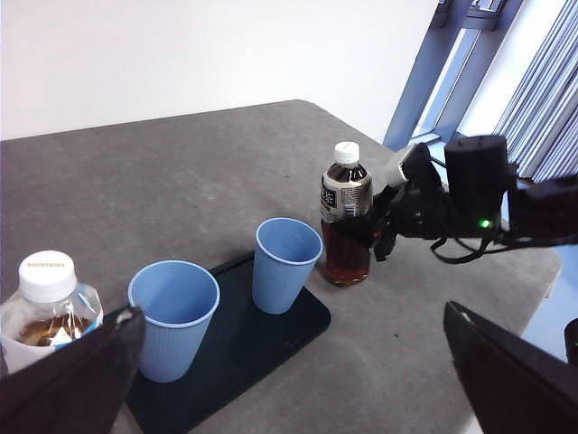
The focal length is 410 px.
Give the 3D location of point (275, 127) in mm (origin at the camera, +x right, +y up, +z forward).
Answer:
(-50, 227, 1024)

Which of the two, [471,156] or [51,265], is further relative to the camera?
[471,156]

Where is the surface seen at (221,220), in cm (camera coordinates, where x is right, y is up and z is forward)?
(-12.3, -0.4, 68.0)

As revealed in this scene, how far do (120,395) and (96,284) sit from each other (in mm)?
456

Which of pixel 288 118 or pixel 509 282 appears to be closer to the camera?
pixel 509 282

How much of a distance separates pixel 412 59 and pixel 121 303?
1.507 metres

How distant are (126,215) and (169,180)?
0.404ft

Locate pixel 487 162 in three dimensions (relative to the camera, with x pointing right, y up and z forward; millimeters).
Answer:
(190, 55, 410)

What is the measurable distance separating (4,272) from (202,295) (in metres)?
0.261

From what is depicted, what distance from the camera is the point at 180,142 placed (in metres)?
0.841

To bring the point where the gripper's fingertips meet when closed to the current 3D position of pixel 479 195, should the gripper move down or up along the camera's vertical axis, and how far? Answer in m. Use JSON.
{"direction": "up", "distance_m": 0.053}

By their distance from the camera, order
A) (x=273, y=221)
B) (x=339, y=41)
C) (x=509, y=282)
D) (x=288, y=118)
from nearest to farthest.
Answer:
(x=273, y=221) < (x=509, y=282) < (x=288, y=118) < (x=339, y=41)

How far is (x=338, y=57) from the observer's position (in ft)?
4.113

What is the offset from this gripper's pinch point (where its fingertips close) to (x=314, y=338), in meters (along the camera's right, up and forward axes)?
(0.023, -0.127, 0.410)

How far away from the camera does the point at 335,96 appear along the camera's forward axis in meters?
1.367

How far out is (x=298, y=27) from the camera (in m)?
1.050

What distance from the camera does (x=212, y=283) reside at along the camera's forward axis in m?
0.418

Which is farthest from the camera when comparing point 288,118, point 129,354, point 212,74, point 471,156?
point 288,118

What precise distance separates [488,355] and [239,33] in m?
0.953

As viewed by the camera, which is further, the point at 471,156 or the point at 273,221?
the point at 273,221

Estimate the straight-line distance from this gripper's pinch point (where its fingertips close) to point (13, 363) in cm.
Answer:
22.6

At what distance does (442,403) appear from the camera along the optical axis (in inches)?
19.91

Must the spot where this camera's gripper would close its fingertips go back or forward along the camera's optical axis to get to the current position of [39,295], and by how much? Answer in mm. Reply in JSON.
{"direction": "forward", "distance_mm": 124}

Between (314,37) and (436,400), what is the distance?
0.949 meters

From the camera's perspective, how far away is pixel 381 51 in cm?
143.1

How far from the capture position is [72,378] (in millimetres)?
88

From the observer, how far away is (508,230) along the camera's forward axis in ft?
1.479
